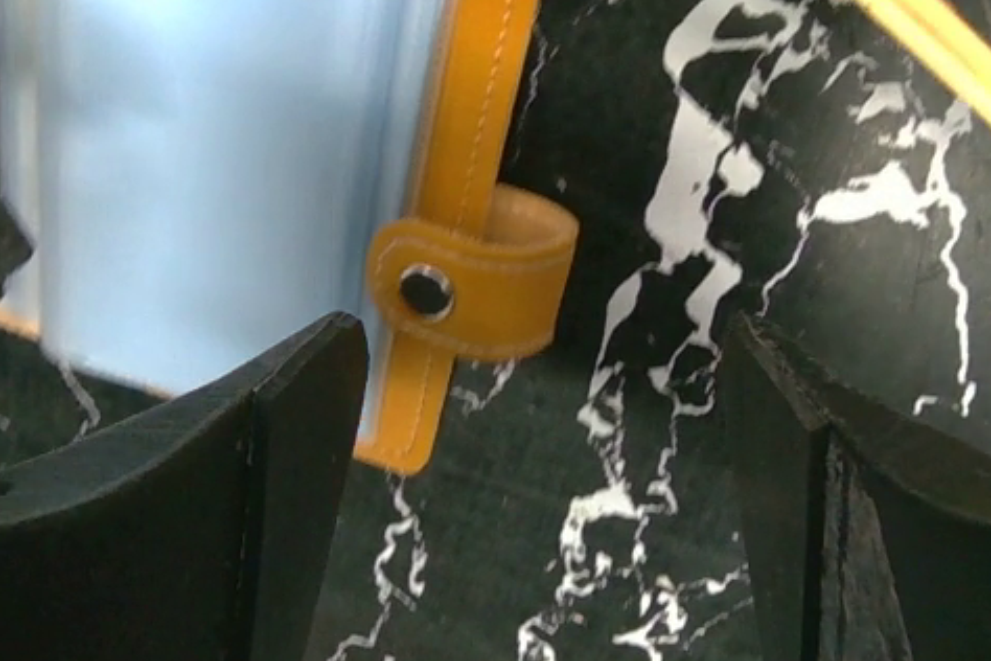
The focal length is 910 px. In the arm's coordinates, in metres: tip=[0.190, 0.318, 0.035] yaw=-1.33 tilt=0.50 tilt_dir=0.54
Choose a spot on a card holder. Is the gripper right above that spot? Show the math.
Card holder: pixel (260, 30)
Going straight down, the gripper lands at: (540, 328)
Error right in the picture: about -0.046 m
Error up in the picture: about 0.047 m
Picture right, in the arm's axes = (cos(yaw), sin(yaw)) = (cos(-1.33), sin(-1.33)) = (0.238, -0.971)
Picture up, in the arm's axes = (-sin(yaw), cos(yaw)) = (0.971, 0.238)
Move = error right * picture right + error up * picture up = -0.046 * (0.238, -0.971) + 0.047 * (0.971, 0.238) = (0.035, 0.056) m
New position = tip + move = (0.190, 0.318) + (0.035, 0.056) = (0.225, 0.374) m
Length of the move = sqrt(0.035^2 + 0.056^2) = 0.066 m
Lined up (within 0.02 m)? 0.066 >= 0.02, so no
